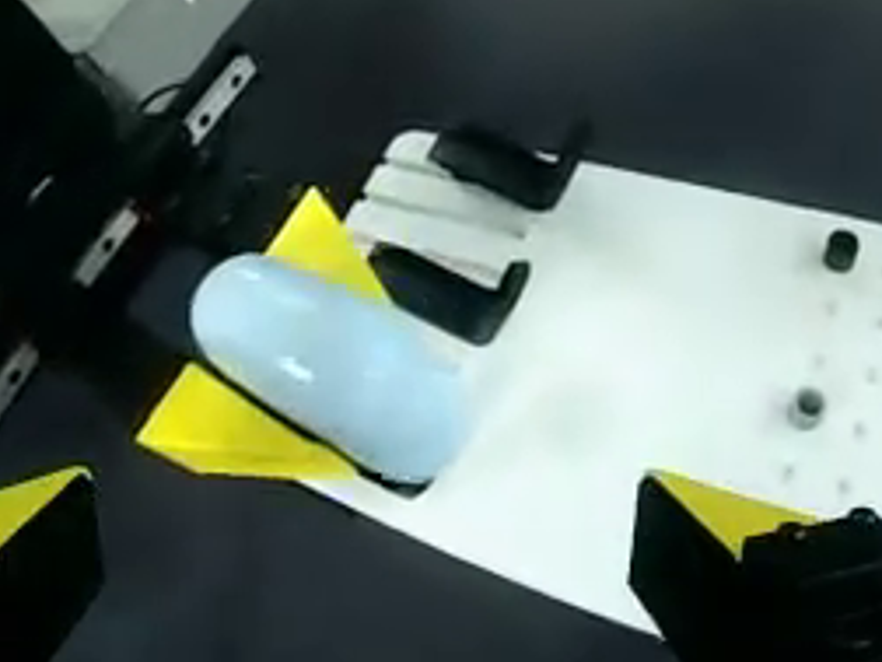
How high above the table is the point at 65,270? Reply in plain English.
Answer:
The point at 65,270 is 12.9 centimetres above the table.
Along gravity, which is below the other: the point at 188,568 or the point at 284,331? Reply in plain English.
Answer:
The one that's lower is the point at 188,568.
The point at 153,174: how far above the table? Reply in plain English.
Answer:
The point at 153,174 is 12.6 centimetres above the table.
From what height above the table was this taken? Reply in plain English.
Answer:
The camera is 24.1 centimetres above the table.
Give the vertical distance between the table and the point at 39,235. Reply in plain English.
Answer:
Relative to the table, the height of the point at 39,235 is 13.7 centimetres.
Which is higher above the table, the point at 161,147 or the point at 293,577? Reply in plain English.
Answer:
The one that's higher is the point at 161,147.
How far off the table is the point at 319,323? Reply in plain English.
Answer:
Relative to the table, the height of the point at 319,323 is 14.4 centimetres.
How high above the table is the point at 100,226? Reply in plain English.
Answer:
Measured up from the table, the point at 100,226 is at 12.9 centimetres.
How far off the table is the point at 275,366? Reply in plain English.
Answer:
Measured up from the table, the point at 275,366 is at 14.3 centimetres.
